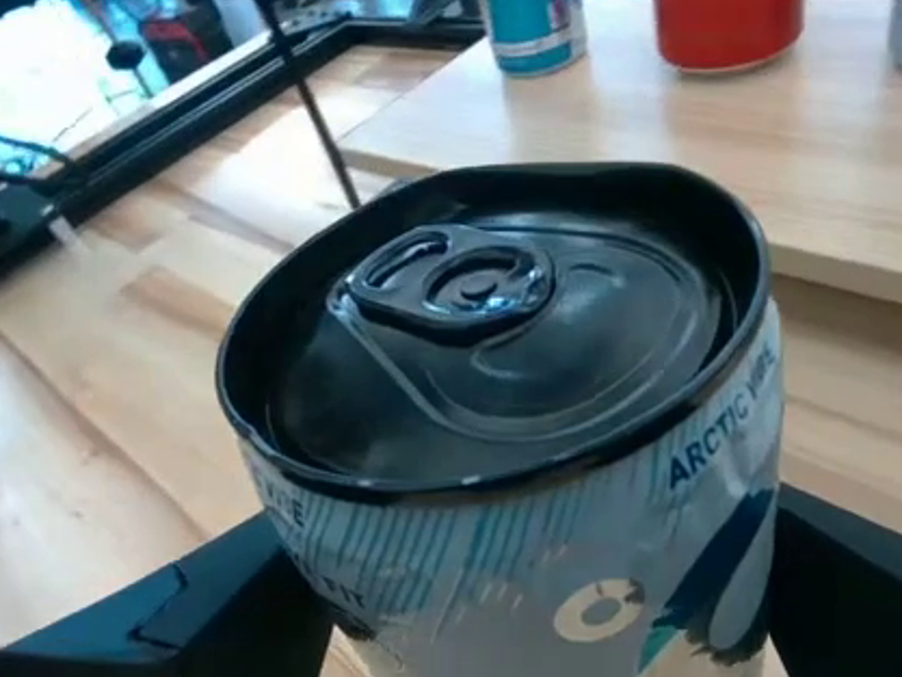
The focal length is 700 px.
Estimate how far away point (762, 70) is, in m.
0.315
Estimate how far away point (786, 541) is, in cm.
9.2
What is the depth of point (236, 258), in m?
0.424
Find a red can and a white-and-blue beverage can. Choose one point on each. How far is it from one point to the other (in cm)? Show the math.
Red can: pixel (723, 29), depth ≈ 30.2 cm
White-and-blue beverage can: pixel (502, 388), depth ≈ 7.2 cm
Difference across the image ≈ 18.5 cm
Depth difference = 30.2 - 7.2 = 23.0 cm
Distance = sqrt(difference across the image^2 + depth difference^2) = sqrt(18.5^2 + 23.0^2) = 29.5 cm
